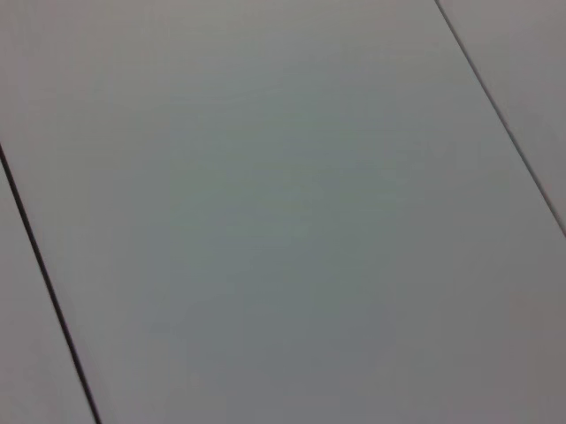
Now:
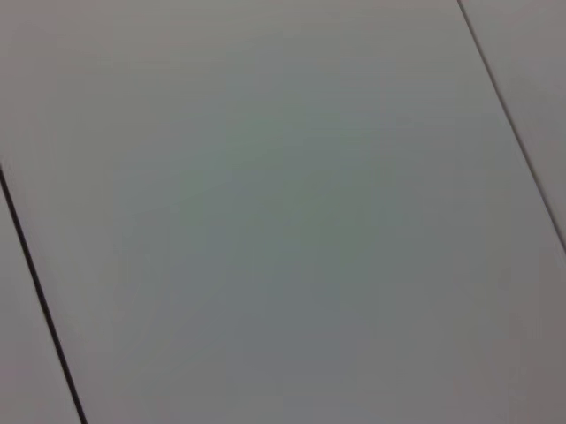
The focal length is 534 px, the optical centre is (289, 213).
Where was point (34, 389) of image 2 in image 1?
out of view
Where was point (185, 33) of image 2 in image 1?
[202, 102]
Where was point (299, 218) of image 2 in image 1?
[323, 271]
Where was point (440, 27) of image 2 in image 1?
[444, 74]
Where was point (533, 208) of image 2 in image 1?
[554, 242]
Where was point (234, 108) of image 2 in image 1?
[253, 168]
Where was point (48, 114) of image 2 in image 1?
[78, 190]
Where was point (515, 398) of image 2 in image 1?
out of view
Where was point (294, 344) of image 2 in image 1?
[329, 398]
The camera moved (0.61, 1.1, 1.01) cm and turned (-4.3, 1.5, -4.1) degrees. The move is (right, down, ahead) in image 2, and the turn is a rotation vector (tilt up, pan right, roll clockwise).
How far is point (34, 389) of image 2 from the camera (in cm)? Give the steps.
Match in image 1: out of view, so can't triangulate
Depth ≈ 31.6 cm
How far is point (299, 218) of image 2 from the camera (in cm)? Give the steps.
Match in image 1: (323, 271)
Lens distortion: small
Corrected for the turn = (323, 271) rotated by (4.3, -1.5, 4.1) degrees = (306, 232)
Shift in y = 232 - 218 = 14 px
Pixels from centre = 232 - 213 = 19 px
Depth = (focal length · move down - pixels from centre · move ahead) / shift = (534 · 1.1 - 19 · 1.01) / 14 = (587.4 - 19.19) / 14 = 568.21 / 14 = 40.6 cm
